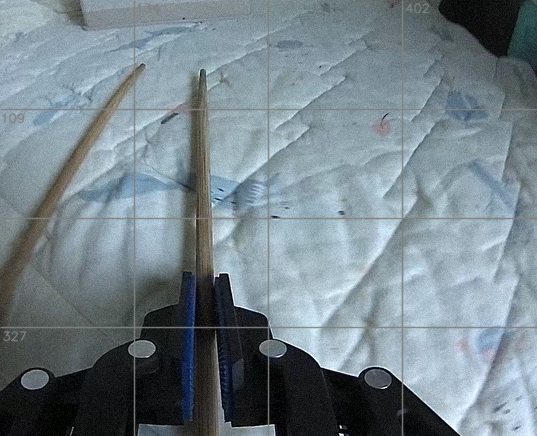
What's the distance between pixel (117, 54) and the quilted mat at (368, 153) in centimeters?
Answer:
22.7
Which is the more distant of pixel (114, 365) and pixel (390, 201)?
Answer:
pixel (390, 201)
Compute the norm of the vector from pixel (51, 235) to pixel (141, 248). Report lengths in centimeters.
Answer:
4.9
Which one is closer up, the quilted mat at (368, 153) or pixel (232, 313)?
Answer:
pixel (232, 313)
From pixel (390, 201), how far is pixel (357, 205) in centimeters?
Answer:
1.9
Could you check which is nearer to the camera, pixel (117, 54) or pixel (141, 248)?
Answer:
pixel (141, 248)
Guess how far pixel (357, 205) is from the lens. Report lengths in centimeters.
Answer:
16.4
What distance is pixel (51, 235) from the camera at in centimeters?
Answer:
14.0
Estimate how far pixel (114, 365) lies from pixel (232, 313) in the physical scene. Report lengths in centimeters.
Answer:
3.8
